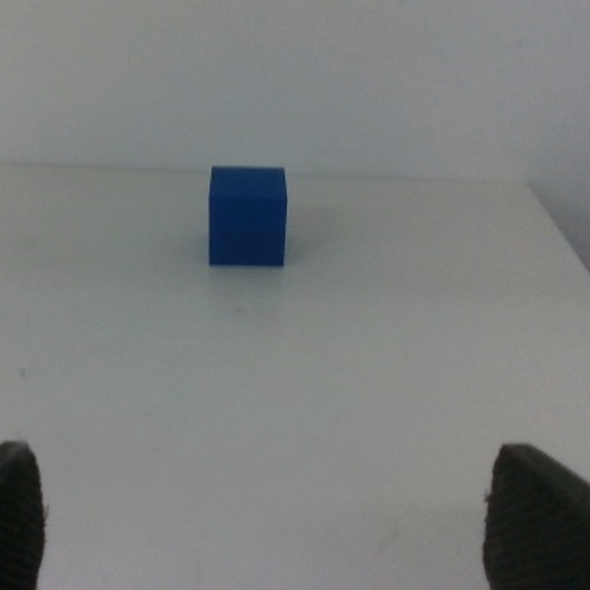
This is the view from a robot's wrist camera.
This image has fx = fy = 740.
how far is the hand from the blue cube at the finger tips
1: 54 centimetres
2: 115 centimetres
3: 79 centimetres
4: 37 centimetres
Answer: 4
